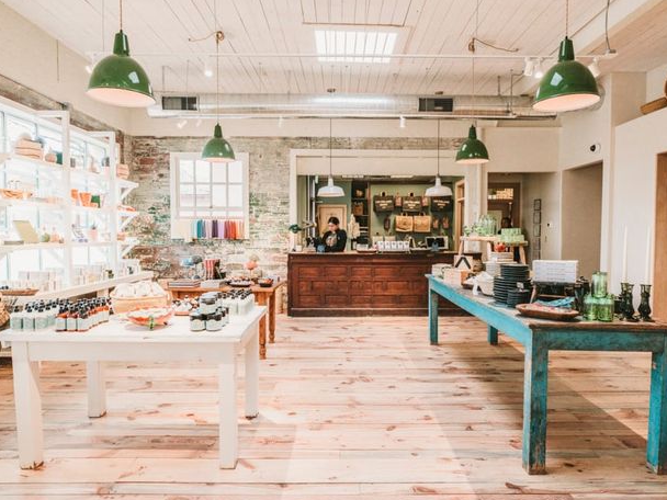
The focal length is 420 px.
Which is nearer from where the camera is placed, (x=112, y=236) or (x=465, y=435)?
(x=465, y=435)

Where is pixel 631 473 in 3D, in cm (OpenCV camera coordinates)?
(191, 143, 262)

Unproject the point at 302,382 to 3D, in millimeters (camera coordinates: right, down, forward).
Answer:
(-316, 1356, 4285)

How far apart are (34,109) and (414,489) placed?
21.7 ft

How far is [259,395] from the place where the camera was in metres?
3.97

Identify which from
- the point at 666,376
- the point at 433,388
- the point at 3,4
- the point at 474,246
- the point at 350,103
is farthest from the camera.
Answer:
the point at 474,246

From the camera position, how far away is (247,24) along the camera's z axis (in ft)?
18.4

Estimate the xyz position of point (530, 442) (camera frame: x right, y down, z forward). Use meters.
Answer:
(1.26, 1.23, 2.63)

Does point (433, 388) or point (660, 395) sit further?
point (433, 388)

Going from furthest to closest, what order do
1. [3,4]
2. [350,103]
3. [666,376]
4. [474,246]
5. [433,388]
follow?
1. [474,246]
2. [350,103]
3. [3,4]
4. [433,388]
5. [666,376]

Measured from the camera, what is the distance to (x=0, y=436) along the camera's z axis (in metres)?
3.17

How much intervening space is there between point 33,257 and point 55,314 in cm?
418

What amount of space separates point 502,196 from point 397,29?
27.1ft

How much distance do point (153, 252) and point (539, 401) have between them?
8.21m

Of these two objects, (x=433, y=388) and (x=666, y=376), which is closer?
(x=666, y=376)

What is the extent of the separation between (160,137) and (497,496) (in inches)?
346

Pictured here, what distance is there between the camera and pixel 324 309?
25.0 ft

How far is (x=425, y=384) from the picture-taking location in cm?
418

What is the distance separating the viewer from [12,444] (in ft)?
10.0

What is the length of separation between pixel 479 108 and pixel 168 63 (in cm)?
538

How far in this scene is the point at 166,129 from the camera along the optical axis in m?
8.81

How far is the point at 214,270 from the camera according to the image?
19.3ft

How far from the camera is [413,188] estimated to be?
11888 mm
